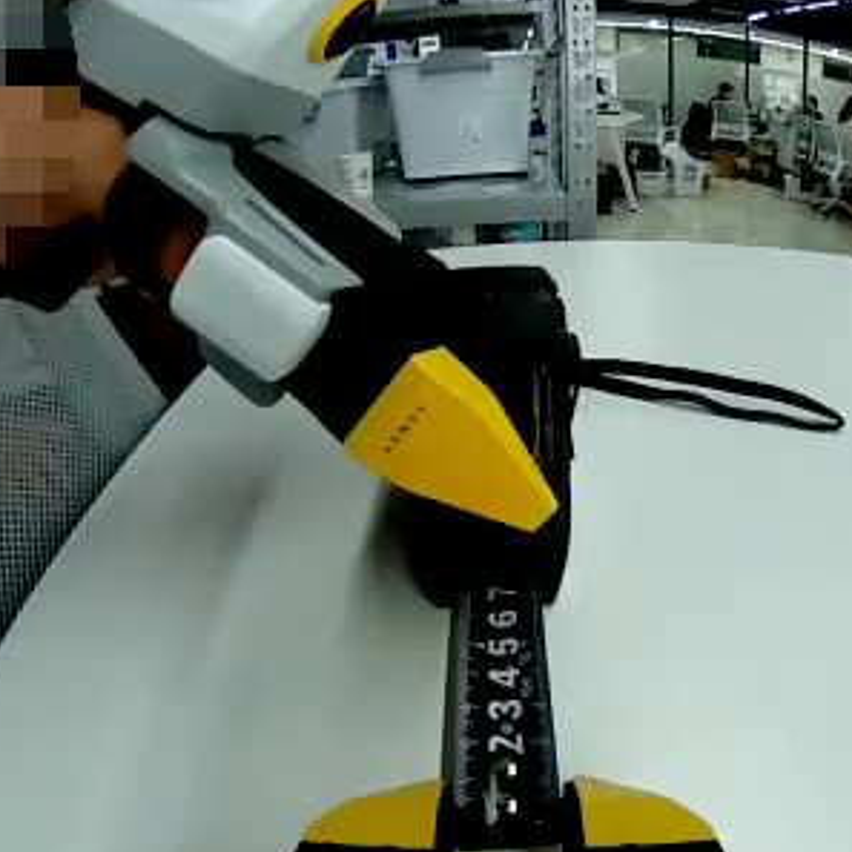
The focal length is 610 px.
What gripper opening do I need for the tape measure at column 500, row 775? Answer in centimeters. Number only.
2.3
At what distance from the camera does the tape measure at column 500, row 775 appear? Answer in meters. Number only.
0.118
